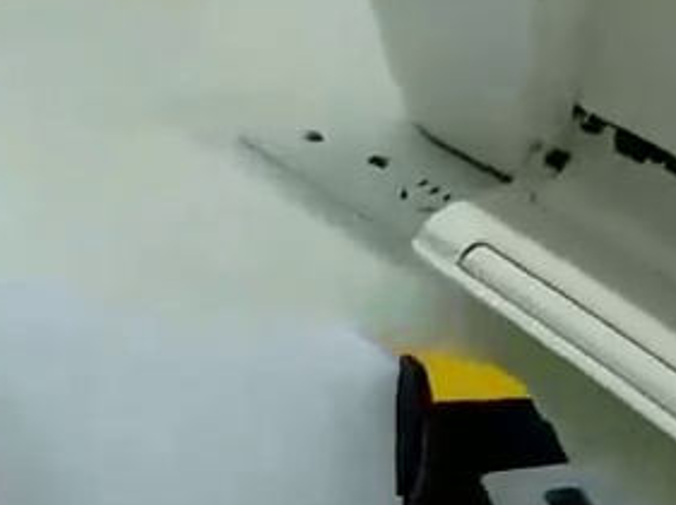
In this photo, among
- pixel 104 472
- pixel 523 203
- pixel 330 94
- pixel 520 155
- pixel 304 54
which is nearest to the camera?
pixel 104 472

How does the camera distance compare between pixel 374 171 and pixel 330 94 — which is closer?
pixel 374 171

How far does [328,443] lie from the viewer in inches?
4.73

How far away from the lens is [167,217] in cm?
17.5

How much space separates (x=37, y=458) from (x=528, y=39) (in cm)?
19.5

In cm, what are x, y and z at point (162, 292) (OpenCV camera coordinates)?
(-5.2, 1.3, 14.7)

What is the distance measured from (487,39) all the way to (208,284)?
0.134 meters

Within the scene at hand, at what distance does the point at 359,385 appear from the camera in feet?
0.445

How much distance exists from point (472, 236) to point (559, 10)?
8.3 centimetres

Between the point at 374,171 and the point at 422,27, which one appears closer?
the point at 422,27

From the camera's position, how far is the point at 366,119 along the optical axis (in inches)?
10.45

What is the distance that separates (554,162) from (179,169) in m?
0.173

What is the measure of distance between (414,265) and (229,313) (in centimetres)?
6.8

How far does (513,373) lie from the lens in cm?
14.6

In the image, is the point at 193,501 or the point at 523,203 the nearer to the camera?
the point at 193,501

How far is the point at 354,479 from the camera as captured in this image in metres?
0.114

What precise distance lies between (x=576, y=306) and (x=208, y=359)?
0.100m

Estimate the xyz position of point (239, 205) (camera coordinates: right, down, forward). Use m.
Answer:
(-0.037, -0.018, 0.188)

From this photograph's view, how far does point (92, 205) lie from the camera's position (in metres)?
0.171

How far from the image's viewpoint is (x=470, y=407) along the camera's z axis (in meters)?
0.099

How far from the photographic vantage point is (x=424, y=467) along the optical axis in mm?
85

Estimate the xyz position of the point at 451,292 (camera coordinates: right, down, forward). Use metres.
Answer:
(0.039, 0.014, 0.170)

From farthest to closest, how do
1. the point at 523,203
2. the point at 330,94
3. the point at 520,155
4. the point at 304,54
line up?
the point at 304,54
the point at 330,94
the point at 520,155
the point at 523,203
